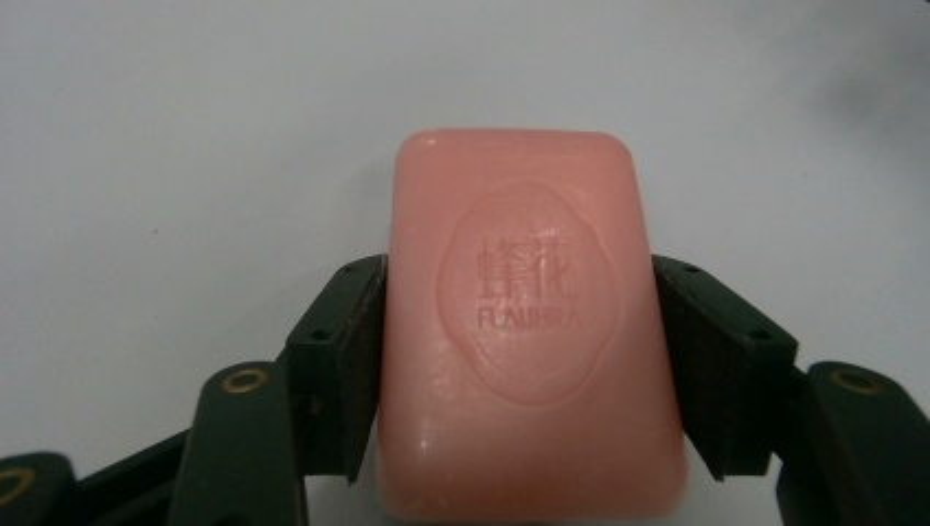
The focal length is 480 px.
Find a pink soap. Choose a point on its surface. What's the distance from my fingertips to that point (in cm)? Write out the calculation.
Where the fingertips would meet: pixel (505, 294), depth ≈ 11.4 cm
Pink soap: pixel (531, 426), depth ≈ 7.3 cm
Ahead = object depth - fingertip depth = 7.3 - 11.4 = -4.1 cm
Right of the fingertips ≈ 0.1 cm
Down from the fingertips ≈ 1.8 cm
Total distance = √(ahead² + right² + down²) = √((-4.1)² + 0.1² + 1.8²) = 4.5 cm
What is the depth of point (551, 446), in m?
0.073
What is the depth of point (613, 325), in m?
0.079
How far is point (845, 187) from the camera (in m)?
0.131
